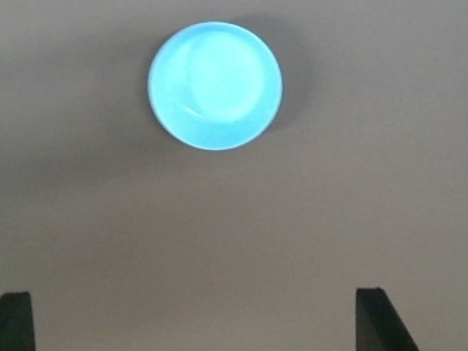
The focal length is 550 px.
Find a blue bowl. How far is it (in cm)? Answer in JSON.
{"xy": [214, 72], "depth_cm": 52.7}
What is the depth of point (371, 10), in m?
0.52
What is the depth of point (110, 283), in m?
0.60
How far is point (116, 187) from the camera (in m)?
0.57
